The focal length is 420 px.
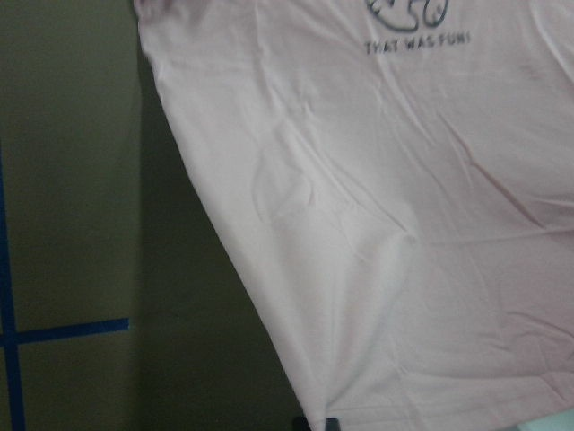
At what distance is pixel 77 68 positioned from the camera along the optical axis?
348 mm

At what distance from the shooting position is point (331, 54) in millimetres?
369

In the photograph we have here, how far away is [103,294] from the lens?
348 mm

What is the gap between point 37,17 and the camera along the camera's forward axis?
0.344 m

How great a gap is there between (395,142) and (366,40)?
0.310 ft

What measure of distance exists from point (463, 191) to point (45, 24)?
1.262ft

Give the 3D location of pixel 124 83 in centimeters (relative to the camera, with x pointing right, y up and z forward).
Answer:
(-13.9, 11.4, 35.5)

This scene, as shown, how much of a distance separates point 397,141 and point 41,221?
307 millimetres

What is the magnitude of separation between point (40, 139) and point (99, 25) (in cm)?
10.8

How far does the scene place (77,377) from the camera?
0.343m

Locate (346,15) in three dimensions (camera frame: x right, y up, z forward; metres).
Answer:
(0.053, 0.180, 0.371)

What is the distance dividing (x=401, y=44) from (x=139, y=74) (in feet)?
0.763

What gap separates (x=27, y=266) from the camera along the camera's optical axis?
0.337 meters

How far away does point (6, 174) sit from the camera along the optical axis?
336 millimetres

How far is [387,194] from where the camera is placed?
359 mm

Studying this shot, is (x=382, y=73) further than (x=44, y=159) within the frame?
Yes

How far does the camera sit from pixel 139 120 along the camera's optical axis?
1.169ft

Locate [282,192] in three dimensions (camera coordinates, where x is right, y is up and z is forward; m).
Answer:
(-0.003, 0.020, 0.321)

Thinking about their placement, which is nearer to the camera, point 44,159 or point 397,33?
point 44,159

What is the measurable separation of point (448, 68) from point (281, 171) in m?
0.192
